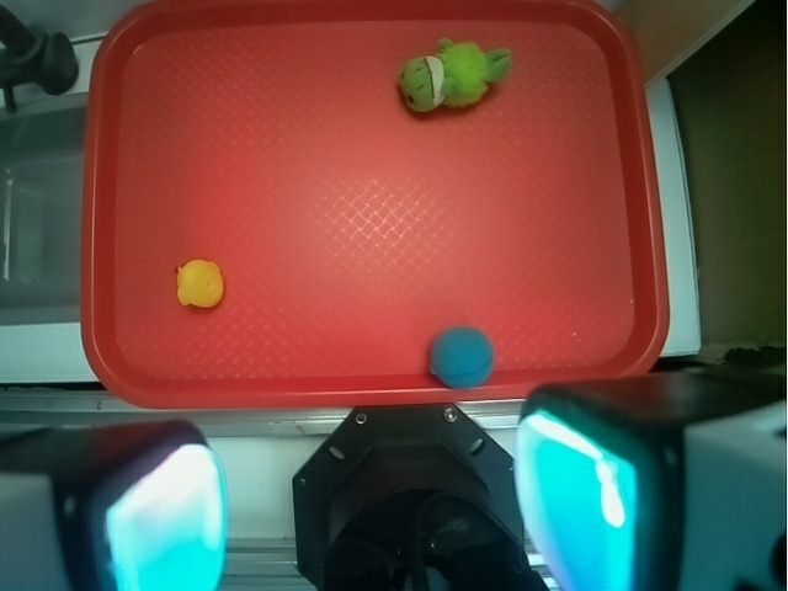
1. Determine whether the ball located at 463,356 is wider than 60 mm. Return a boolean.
false
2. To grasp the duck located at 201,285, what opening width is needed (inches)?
1.2 in
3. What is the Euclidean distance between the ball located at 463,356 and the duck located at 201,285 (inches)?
7.0 in
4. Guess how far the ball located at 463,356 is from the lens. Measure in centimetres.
26.0 cm
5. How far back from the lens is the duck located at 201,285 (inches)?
10.5 in
